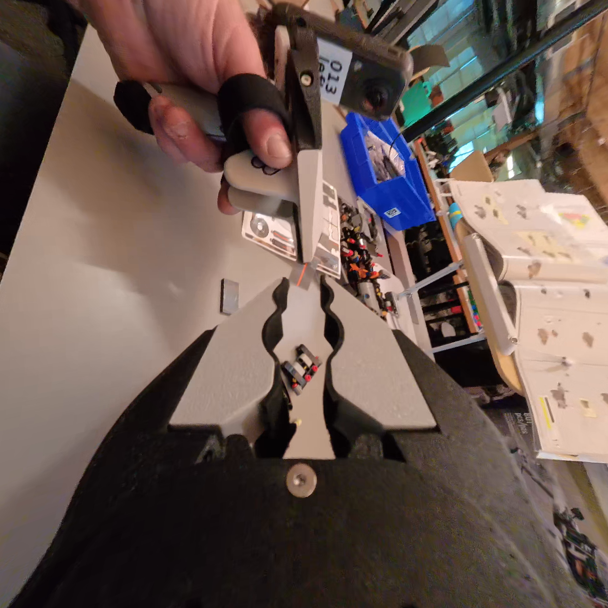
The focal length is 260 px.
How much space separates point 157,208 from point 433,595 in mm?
240

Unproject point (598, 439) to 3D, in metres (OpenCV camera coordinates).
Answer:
(0.378, 0.174, 0.327)

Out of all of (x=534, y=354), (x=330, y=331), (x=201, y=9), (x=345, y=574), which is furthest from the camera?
(x=534, y=354)

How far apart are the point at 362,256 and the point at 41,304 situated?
36.5 cm

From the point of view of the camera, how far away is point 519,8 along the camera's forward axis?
181.06 inches

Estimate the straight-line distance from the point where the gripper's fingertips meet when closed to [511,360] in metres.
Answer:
0.382

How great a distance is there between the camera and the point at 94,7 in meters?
0.134

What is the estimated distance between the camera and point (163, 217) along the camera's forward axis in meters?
0.201

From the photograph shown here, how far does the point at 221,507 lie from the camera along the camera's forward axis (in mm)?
46

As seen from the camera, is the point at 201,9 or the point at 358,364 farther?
the point at 201,9

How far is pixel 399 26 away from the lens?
4.041 ft

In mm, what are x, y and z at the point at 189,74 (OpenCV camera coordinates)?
(-69, -139, 155)

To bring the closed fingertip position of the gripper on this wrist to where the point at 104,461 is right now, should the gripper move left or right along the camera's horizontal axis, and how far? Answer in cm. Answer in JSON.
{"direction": "left", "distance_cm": 4.4}

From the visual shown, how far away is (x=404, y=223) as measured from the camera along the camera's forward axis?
72.3 centimetres

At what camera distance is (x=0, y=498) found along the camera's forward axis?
107mm

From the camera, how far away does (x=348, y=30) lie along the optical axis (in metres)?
0.185

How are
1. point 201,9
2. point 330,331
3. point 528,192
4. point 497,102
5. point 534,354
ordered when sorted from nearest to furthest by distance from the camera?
point 330,331 → point 201,9 → point 534,354 → point 528,192 → point 497,102

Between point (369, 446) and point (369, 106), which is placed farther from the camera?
point (369, 106)

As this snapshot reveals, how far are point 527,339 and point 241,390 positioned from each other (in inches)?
17.94

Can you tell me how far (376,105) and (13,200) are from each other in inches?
10.01

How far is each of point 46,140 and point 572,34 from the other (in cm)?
653.5

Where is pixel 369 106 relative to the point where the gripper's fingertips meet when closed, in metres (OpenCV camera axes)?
(0.054, -0.149, 0.059)

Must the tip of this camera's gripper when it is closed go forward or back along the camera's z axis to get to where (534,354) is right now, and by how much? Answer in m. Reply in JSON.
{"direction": "forward", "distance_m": 0.217}

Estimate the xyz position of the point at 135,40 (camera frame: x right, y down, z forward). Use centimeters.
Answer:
(-9.5, -14.9, 14.4)

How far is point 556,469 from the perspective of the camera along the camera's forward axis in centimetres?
40.1

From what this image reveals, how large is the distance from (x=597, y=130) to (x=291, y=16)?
7.831m

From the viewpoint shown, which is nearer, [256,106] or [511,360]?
[256,106]
